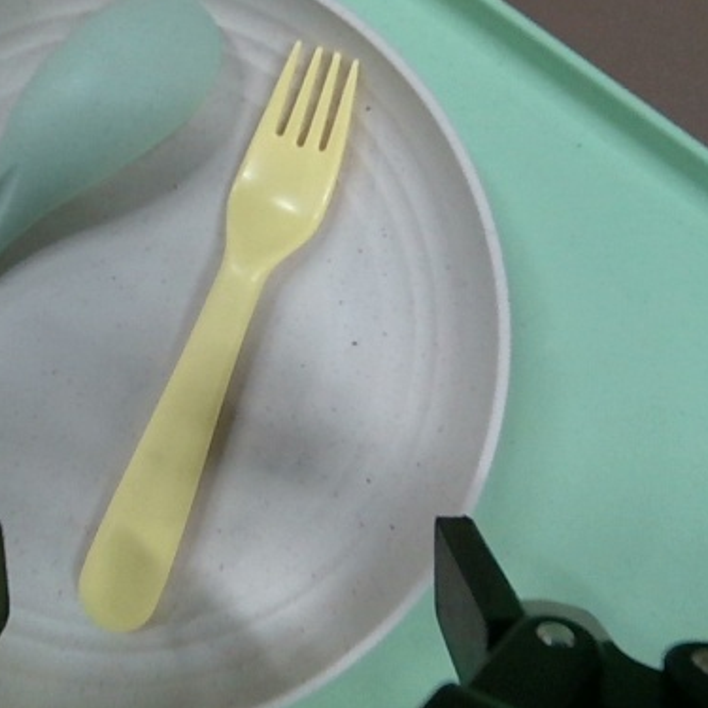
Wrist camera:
Query: If the spoon @ (129, 76) were turned to face the fork @ (280, 193), would it be facing to the left or right in the photo?
Result: Right.
Query: From the camera's view, to catch the fork @ (280, 193) before it topples sideways into the spoon @ (129, 76), put the support on its left or right side?
Result: Left.
